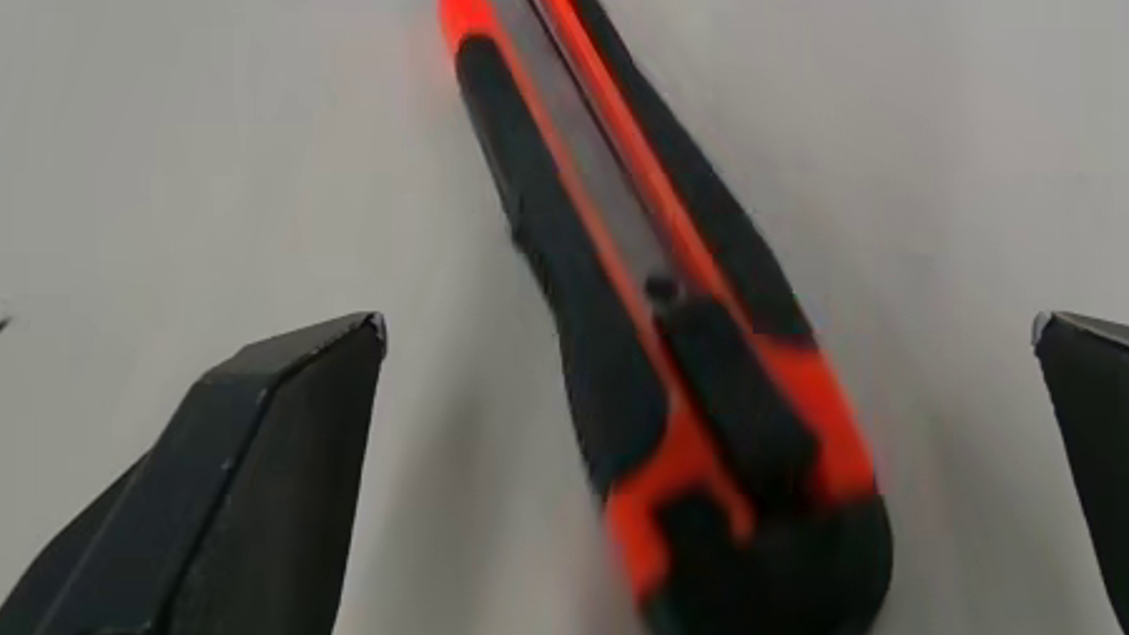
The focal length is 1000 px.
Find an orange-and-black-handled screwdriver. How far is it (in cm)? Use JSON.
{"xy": [723, 450], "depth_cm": 12.2}
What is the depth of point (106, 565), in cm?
6.1
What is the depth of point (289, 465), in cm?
7.6
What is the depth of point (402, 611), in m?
0.12
